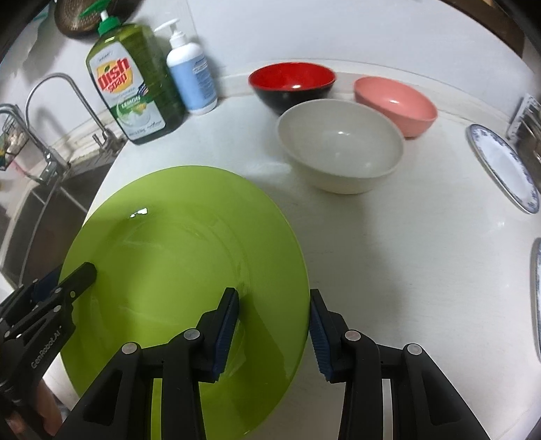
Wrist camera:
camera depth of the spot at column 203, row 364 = 6.1 cm.
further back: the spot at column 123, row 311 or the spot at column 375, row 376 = The spot at column 123, row 311.
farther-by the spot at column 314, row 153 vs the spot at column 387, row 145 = 4.8 cm.
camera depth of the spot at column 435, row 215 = 18.2 cm.
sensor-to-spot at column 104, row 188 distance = 27.5 cm.
